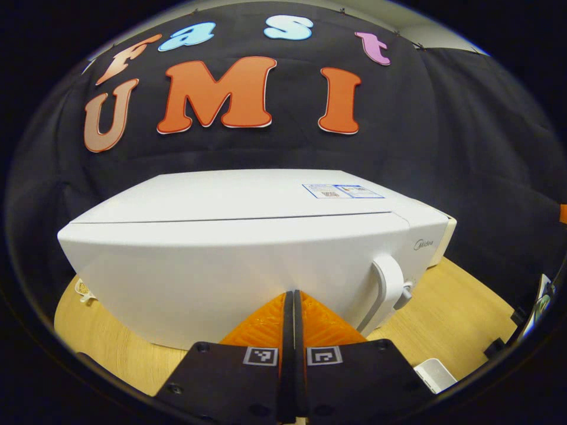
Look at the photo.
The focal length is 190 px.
<question>Please give distance of the white microwave oven @ (241, 260) from the door handle @ (385, 286).</question>
<answer>My estimate is 10.7 centimeters.</answer>
<question>As seen in the photo, which lies farther from the camera: the white microwave oven @ (241, 260) or the spot at (352, 169)?</question>
<answer>Probably the spot at (352, 169).</answer>
<question>quick q: the door handle @ (385, 286) under 5 centimeters from the cam?</question>
<answer>No</answer>
